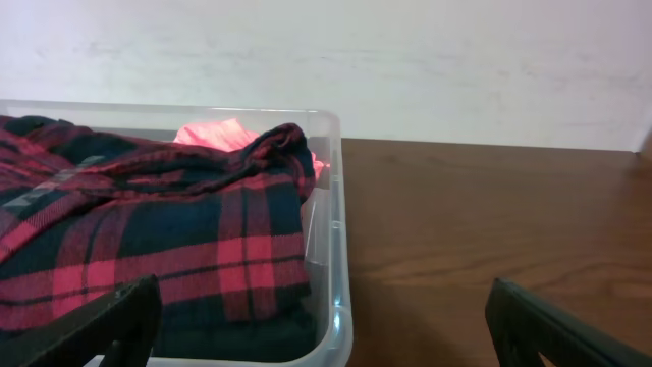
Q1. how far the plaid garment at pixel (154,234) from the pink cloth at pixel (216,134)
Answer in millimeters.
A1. 158 mm

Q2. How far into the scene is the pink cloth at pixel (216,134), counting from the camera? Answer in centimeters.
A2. 31.6 cm

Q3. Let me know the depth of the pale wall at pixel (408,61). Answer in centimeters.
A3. 54.7 cm

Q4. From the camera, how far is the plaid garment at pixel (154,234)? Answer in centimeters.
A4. 17.7 cm

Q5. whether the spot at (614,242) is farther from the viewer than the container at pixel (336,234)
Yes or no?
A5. yes

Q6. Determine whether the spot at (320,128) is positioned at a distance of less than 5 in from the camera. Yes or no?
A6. no

